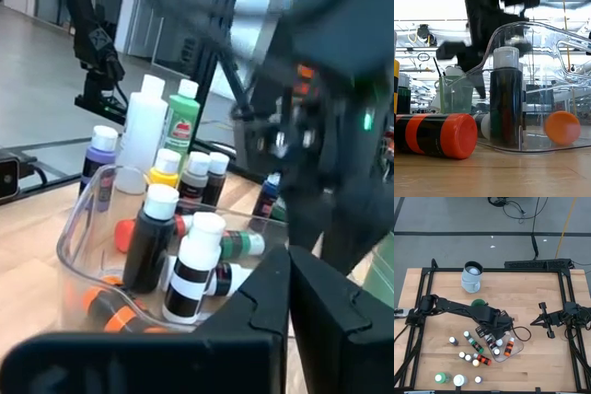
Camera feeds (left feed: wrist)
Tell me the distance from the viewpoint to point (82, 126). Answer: around 334.9 cm
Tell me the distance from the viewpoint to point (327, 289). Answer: around 7.2 cm
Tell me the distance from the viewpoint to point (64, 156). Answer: around 274.5 cm
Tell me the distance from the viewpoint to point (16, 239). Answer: around 37.8 cm
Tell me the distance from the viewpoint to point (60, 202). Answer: around 46.5 cm
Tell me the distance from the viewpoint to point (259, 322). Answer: around 6.0 cm
